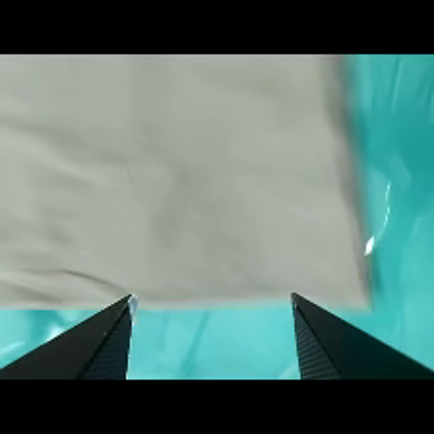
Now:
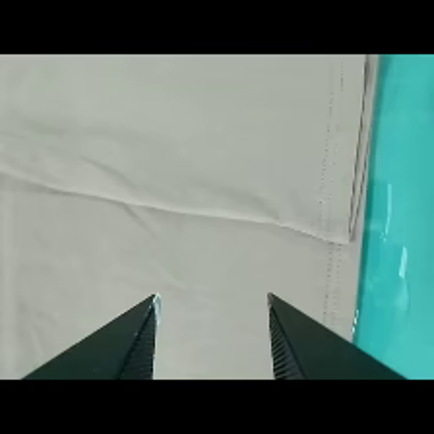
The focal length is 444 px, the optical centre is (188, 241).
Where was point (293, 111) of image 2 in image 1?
out of view
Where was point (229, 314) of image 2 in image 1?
[101, 123]
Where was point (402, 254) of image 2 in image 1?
out of view
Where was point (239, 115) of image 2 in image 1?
out of view
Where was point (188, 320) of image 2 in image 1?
[65, 148]
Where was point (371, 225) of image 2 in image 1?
out of view
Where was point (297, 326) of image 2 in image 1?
on the gripper
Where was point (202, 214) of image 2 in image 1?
out of view
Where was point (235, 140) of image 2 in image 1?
out of view
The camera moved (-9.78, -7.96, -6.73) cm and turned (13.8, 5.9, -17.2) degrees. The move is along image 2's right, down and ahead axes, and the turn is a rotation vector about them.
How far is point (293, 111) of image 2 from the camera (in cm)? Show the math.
Same point in image 1: out of view, so can't triangulate
Estimated depth ≈ 31.1 cm
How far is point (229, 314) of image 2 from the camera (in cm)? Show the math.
Same point in image 1: (101, 123)
Lens distortion: small
Corrected for the turn = (101, 123) rotated by (-13.8, -5.9, 17.2) degrees = (80, 203)
Disparity in x = 80 - 229 = -149 px
Pixels from centre = 80 - 188 = -108 px
Depth = (focal length · move right - pixels from centre · move ahead) / disparity = (444 · (-9.78) - (-108) · (-6.73)) / (-149) = (-4342.32 - 726.84) / (-149) = -5069.16 / (-149) = 34.0 cm
